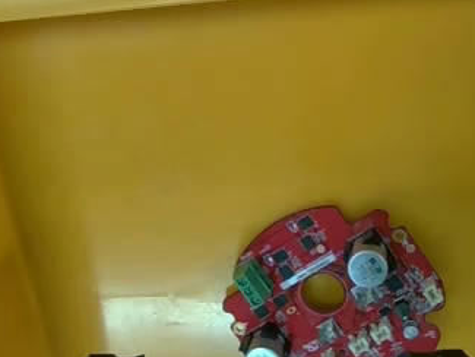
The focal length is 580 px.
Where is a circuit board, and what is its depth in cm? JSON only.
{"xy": [332, 303], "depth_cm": 25.2}
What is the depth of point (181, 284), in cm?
26.0
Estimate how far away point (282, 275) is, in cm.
24.8
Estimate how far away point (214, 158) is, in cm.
23.9
